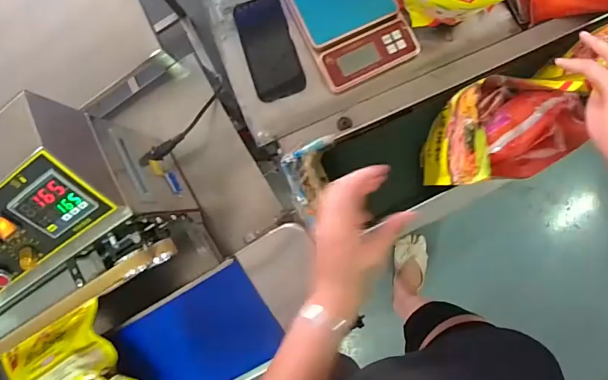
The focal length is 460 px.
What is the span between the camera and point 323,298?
43.4cm

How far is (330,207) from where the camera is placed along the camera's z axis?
437 mm

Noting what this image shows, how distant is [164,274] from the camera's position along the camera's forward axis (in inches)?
28.80

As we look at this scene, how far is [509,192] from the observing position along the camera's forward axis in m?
1.268

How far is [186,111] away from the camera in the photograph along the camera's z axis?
809 millimetres

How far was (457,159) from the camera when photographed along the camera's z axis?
21.04 inches

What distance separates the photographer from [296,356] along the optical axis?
0.426 meters
